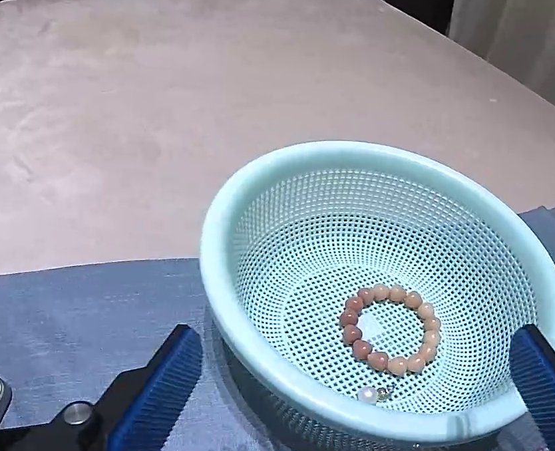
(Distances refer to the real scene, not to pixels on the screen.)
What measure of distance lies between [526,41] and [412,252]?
132.2cm

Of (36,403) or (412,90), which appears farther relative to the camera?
(412,90)

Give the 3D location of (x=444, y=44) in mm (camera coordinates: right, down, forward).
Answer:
(380, -433, 845)

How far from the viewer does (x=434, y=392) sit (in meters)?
0.219

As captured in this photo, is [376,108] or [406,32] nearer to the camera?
[376,108]

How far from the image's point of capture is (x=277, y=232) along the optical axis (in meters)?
0.274

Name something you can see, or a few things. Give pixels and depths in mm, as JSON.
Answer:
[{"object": "mint basket", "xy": [545, 290], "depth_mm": 198}, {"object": "bed", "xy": [89, 104], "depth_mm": 416}]

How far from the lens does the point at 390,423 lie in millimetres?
133

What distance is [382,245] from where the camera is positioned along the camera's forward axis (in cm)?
30.2

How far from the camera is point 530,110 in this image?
0.618m

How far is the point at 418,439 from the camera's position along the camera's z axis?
13.0 cm

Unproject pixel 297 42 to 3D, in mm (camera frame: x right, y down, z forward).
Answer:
(24, -309, 647)

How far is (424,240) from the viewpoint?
0.290 metres

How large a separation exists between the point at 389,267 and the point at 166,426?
0.228 meters

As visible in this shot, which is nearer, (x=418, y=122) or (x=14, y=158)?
(x=14, y=158)

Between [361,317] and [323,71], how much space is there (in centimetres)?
41.4

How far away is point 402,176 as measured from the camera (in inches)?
10.99

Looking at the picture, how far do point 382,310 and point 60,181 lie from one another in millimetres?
279
